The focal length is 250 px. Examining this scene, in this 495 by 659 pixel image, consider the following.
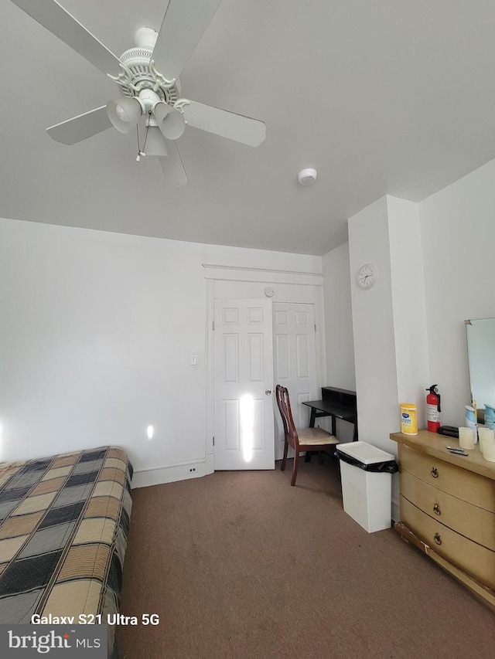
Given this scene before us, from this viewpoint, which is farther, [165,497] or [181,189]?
[165,497]

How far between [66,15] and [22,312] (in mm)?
2548

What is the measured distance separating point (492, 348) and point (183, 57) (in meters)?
2.33

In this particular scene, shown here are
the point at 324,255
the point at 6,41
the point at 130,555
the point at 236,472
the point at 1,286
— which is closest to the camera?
the point at 6,41

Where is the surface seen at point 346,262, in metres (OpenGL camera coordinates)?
(1.22, 0.84, -3.16)

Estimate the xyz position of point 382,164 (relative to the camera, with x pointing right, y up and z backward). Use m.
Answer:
(0.97, 1.18, -1.82)

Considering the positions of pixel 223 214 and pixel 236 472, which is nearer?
pixel 223 214

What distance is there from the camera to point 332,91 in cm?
129

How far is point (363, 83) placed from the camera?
1.25 m

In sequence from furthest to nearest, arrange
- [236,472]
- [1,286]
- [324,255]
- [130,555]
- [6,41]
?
[324,255], [236,472], [1,286], [130,555], [6,41]

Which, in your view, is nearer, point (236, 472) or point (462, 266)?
point (462, 266)

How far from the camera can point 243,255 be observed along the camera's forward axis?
3.30 metres

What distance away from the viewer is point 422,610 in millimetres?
1375

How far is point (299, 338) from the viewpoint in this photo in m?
3.54

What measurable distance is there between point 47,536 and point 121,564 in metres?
0.41

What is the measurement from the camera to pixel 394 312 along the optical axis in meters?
2.11

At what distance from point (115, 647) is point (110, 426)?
1863mm

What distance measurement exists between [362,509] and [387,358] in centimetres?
121

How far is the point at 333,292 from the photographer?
3.42 meters

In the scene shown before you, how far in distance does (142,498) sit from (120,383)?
116 cm

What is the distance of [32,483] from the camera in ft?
6.26

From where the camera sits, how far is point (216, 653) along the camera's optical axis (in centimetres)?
119

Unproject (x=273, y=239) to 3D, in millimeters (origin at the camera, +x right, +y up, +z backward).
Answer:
(310, 1082, -3049)
